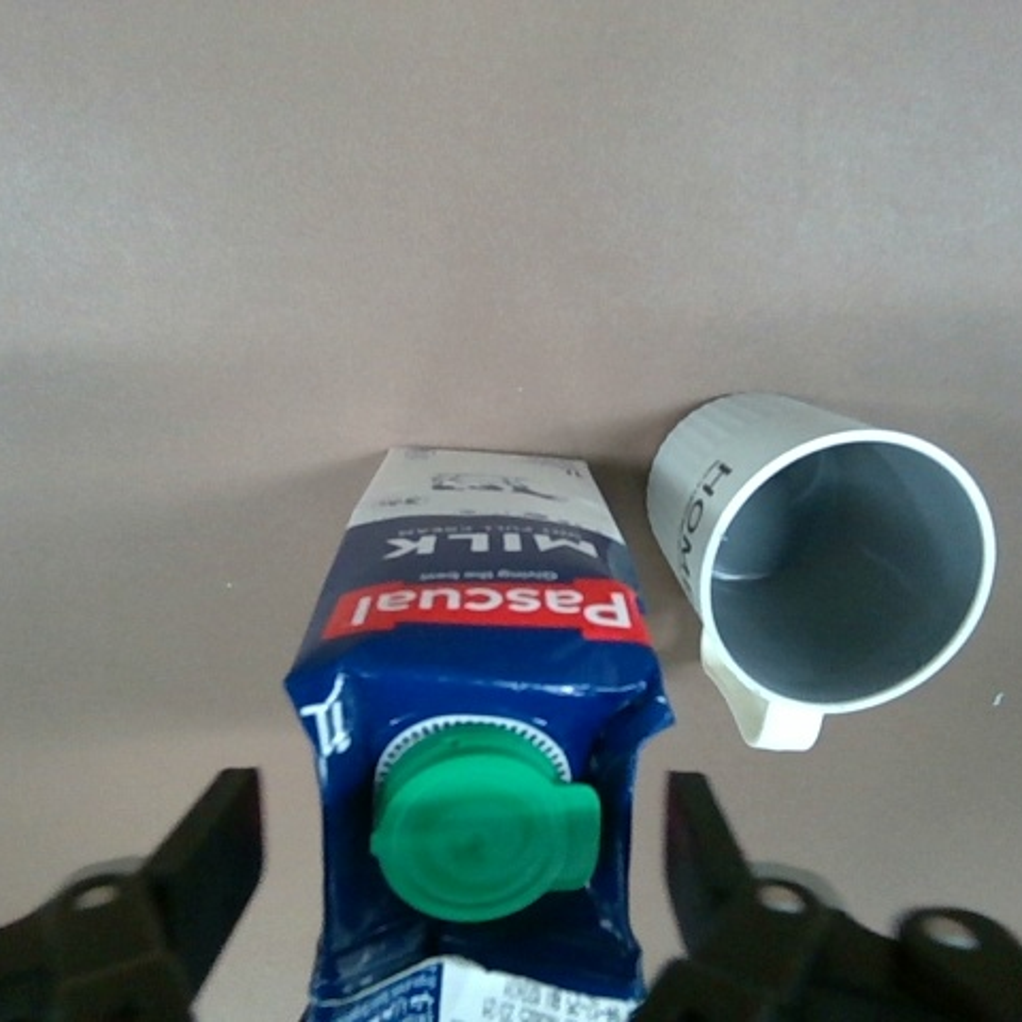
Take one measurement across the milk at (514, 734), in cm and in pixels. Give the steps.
Physical size ≈ 5.6 cm
Edge pixels: (307, 734), (658, 734)
Size in pixels = 658 - 307 = 351 px
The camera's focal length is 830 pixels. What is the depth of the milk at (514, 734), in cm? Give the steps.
Depth = focal length * physical size / size in pixels = 830 * 5.6 / 351 = 13.2 cm
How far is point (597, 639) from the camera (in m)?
0.141
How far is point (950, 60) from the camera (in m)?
0.272
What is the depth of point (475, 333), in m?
0.294
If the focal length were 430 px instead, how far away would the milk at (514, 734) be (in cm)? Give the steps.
Depth = focal length * physical size / size in pixels = 430 * 5.6 / 351 = 6.9 cm
